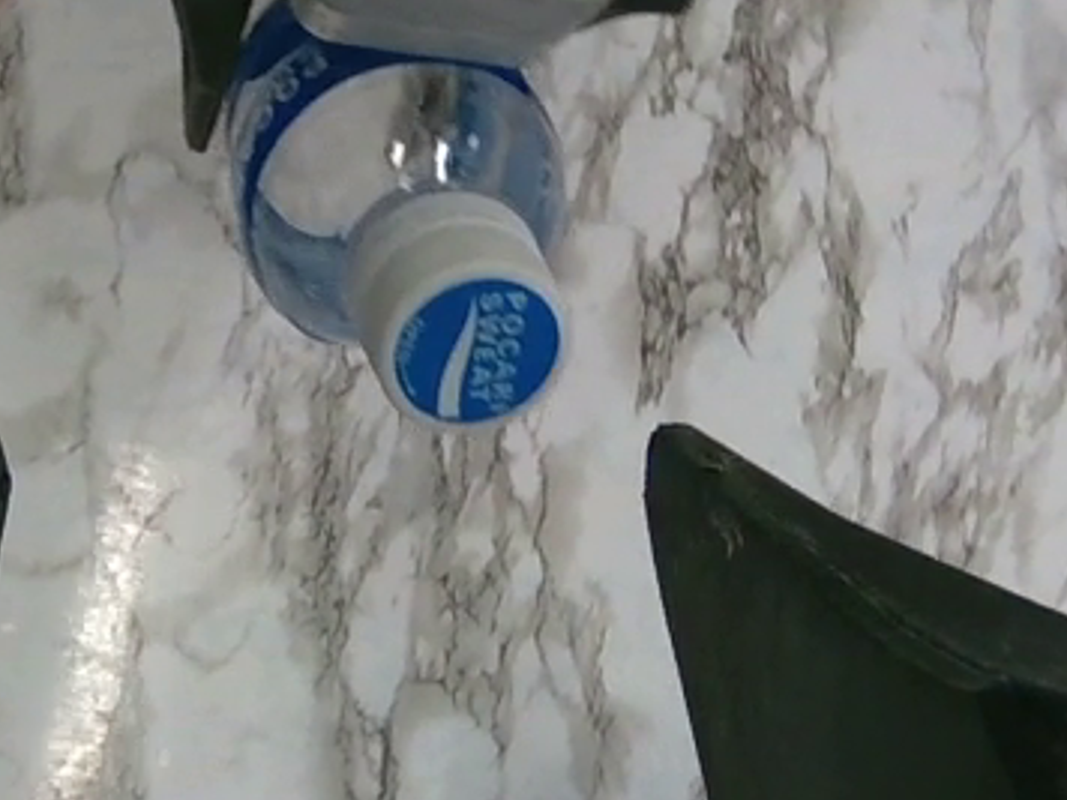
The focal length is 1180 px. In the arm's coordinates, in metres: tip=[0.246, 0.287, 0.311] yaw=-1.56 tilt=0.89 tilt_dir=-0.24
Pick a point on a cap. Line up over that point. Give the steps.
Cap: pixel (457, 310)
Going straight down, the gripper lands at: (113, 346)
Error right in the picture ≈ 0.023 m
Error up in the picture ≈ 0.018 m
Picture right, in the arm's axes = (cos(yaw), sin(yaw)) = (cos(-1.56), sin(-1.56)) = (0.011, -1.000)
Picture up, in the arm's axes = (-sin(yaw), cos(yaw)) = (1.000, 0.011)
Move = error right · picture right + error up · picture up = 0.023 · (0.011, -1.000) + 0.018 · (1.000, 0.011) = (0.018, -0.023) m
New position = tip + move = (0.246, 0.287) + (0.018, -0.023) = (0.264, 0.264) m
Length of the move = √(0.018² + (-0.023)²) = 0.029 m
Lined up to begin with (within 0.02 m)? 0.029 ≥ 0.02, so no
